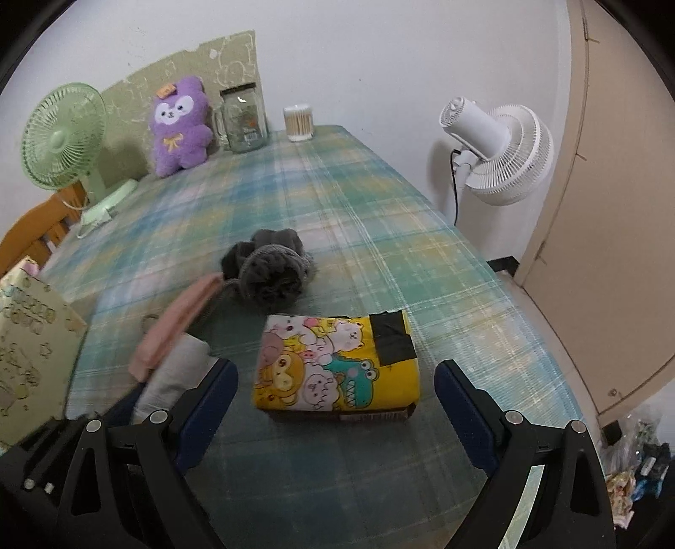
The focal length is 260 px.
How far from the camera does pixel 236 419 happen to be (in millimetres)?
117

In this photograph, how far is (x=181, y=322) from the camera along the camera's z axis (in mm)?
138

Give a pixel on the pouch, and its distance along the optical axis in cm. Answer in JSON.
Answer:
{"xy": [270, 268], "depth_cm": 13.9}

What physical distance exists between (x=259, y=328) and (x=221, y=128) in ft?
1.718

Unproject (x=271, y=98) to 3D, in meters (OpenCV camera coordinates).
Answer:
(-0.142, -0.427, 0.448)

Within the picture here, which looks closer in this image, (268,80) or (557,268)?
(268,80)

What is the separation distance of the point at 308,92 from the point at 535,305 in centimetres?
125.4

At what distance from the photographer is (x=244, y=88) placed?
0.338 metres

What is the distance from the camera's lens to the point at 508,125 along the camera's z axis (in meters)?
0.411

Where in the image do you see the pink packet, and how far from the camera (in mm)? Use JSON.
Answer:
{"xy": [177, 325], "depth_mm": 136}

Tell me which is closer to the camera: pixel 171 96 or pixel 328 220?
pixel 328 220

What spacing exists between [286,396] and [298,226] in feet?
0.525

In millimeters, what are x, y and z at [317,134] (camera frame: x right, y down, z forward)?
(-37, -314, 457)

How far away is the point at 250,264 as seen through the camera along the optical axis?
0.142 meters

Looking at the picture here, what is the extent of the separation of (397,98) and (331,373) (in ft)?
2.155

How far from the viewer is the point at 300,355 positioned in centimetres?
11.4

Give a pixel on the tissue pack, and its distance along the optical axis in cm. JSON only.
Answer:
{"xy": [337, 363], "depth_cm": 11.0}

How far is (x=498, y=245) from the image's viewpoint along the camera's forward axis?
97.6 centimetres

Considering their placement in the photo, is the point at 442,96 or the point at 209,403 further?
the point at 442,96

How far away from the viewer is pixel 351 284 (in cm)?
17.5
